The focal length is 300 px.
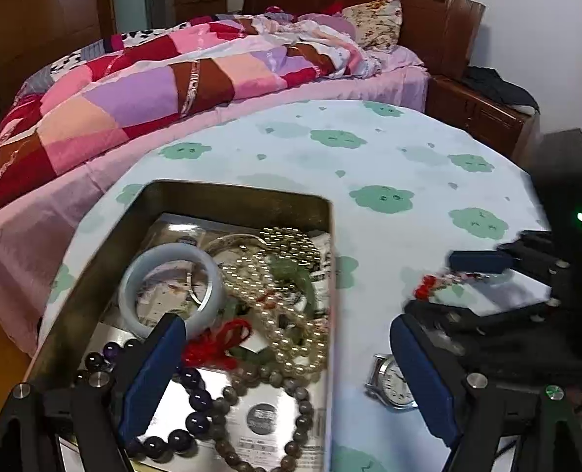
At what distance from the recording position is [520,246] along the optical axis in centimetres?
17.7

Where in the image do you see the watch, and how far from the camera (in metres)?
[392,384], 0.157 metres

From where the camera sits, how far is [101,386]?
0.212ft

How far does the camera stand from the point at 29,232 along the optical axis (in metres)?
0.524

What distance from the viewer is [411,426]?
0.472ft

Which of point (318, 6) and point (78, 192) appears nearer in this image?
point (78, 192)

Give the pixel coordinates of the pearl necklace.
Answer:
[284,305]

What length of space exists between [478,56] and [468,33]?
9.35 inches

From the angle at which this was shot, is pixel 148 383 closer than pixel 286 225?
Yes

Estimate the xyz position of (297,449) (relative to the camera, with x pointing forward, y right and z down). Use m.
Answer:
(0.128, 0.004, 0.110)

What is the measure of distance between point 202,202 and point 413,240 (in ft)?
0.603

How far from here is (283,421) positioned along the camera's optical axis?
0.145 metres

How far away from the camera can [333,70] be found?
1055mm

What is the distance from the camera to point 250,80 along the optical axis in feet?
2.816

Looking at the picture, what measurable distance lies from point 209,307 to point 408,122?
1.291ft

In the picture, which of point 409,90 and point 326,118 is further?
point 409,90

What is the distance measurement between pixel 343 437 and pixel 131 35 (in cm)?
224.4

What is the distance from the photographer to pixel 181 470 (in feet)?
0.375

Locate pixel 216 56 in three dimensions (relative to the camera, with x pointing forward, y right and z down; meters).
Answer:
(0.878, -0.250, -0.609)
